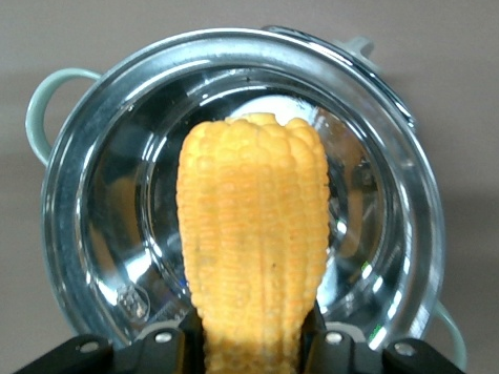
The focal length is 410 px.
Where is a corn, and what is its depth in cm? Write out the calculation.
Pixel: (251, 196)
Edge pixels: (184, 261), (325, 261)
Apparent size = 325 - 184 = 141 px
Actual size ≈ 4.3 cm
Depth = focal length · actual size / apparent size = 410 · 4.3 / 141 = 12.5 cm
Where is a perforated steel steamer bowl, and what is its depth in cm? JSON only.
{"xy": [111, 241], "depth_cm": 27.6}
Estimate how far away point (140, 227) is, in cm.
30.1
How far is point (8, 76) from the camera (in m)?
0.390
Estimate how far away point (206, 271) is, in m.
0.122
